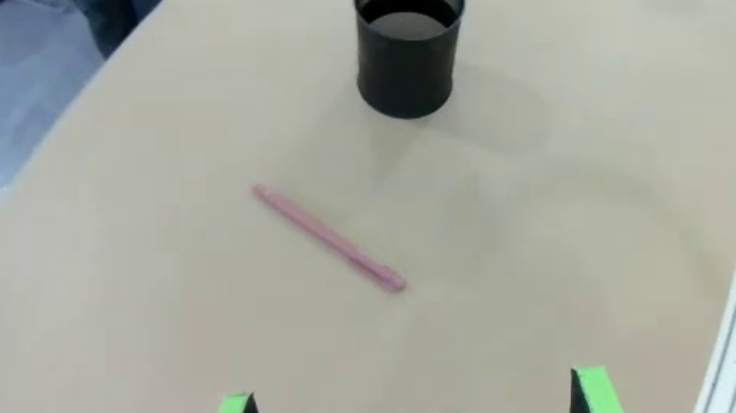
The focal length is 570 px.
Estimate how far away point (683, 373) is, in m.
0.393
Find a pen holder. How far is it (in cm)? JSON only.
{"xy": [410, 5], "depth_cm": 43.3}
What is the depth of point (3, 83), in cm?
163.3
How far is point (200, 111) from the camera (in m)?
0.464
